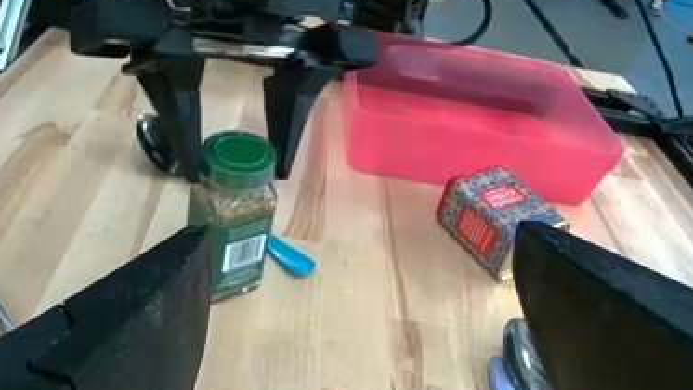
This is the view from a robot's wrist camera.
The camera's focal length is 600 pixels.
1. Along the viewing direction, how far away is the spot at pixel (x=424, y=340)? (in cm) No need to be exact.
Approx. 42 cm.
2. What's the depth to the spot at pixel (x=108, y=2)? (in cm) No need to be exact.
Approx. 29 cm.
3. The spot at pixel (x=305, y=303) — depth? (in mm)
Approx. 416 mm.
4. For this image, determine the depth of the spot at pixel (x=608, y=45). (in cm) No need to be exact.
Approx. 349 cm.
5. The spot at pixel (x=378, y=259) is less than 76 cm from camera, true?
Yes.
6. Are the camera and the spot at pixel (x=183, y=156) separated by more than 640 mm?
No.
